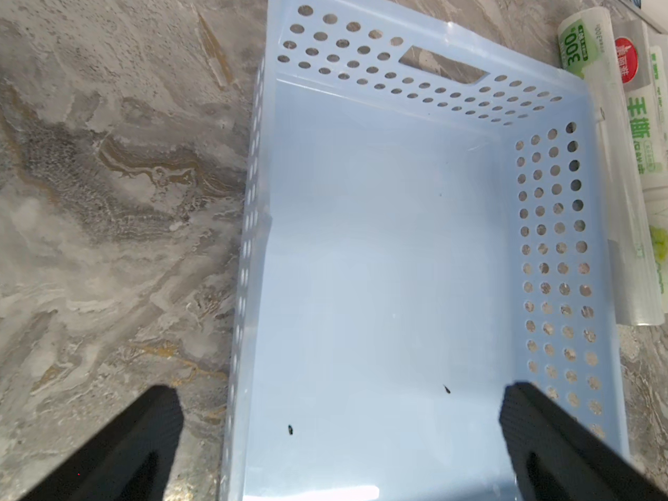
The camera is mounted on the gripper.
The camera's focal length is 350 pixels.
gap fingertips the light-blue basket at (425, 268) = 19.5 centimetres.
